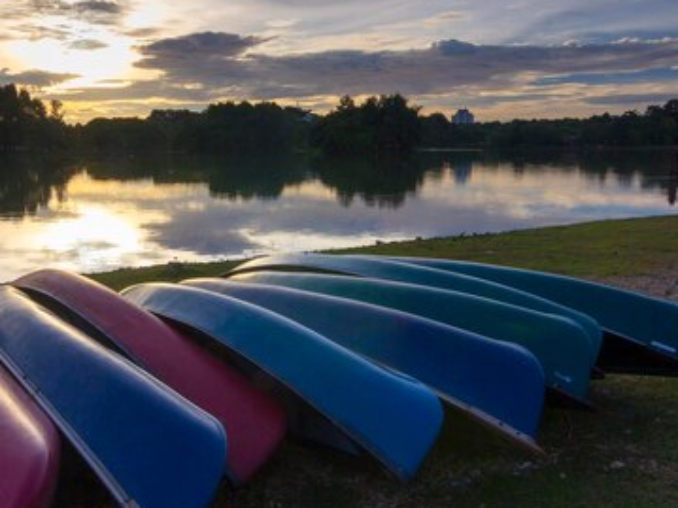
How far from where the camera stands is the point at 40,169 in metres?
63.7

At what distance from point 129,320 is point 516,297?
2973 mm

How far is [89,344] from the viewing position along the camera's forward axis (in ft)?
14.0

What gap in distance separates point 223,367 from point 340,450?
0.88m

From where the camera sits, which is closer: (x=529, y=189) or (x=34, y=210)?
(x=34, y=210)

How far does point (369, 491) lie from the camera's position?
437cm

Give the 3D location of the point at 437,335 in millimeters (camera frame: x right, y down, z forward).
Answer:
(622, 520, 4840)

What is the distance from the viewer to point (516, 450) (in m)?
4.81

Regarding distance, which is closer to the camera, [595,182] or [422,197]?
[422,197]

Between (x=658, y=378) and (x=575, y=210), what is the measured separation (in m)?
24.0

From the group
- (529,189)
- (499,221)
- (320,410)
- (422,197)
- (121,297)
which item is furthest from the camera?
(529,189)

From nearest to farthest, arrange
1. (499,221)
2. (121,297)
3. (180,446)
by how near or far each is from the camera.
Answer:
(180,446), (121,297), (499,221)

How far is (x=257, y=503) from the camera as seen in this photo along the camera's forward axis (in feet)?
13.9

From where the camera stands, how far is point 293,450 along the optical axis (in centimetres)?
489

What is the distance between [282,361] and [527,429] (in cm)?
145

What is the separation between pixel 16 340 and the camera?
457 centimetres

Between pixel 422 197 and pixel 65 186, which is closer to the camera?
pixel 422 197

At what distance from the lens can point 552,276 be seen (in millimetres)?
6504

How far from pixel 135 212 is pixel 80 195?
945 centimetres

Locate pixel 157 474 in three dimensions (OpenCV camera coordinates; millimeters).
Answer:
(-813, 990, 3297)

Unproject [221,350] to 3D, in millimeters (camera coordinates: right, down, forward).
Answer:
(-771, 634, 4888)

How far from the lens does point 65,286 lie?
17.8 ft

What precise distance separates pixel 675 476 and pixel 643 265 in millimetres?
8552
